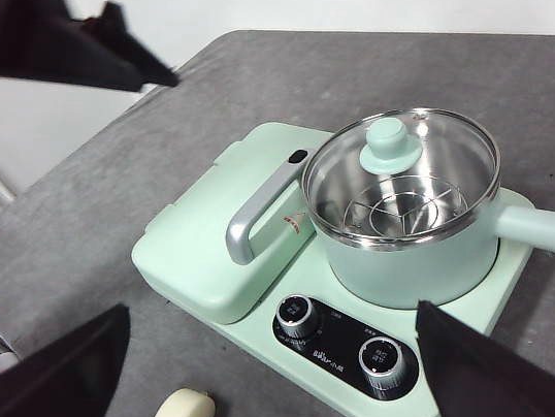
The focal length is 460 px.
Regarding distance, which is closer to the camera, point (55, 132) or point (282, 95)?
point (282, 95)

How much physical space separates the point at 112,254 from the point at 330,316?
37.1 cm

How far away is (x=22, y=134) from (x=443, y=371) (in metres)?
1.58

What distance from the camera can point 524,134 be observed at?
55.8cm

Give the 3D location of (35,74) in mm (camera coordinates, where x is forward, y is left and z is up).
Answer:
(296, 154, 85)

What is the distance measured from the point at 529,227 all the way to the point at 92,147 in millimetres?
791

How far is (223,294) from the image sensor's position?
42.4 centimetres

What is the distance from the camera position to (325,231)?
0.37m

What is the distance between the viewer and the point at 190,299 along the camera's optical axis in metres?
0.45

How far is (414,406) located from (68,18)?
0.35m

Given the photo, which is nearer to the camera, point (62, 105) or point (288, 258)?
point (288, 258)

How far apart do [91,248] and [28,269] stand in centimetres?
10.5

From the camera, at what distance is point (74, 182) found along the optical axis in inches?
32.51

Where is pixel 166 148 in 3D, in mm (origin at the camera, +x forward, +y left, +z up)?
(810, 194, 106)

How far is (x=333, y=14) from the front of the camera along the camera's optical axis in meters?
0.89

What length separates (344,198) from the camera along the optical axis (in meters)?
0.41

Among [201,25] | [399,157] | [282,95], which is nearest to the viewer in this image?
[399,157]

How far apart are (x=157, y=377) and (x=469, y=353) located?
1.484 ft

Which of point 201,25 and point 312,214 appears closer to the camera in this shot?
point 312,214

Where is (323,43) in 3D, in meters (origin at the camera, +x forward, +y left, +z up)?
(0.893, -0.088, 0.316)

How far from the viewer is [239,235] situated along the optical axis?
1.396 ft

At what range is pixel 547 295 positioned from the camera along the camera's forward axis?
1.362 ft

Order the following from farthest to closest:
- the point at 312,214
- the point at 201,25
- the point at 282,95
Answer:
the point at 201,25 → the point at 282,95 → the point at 312,214
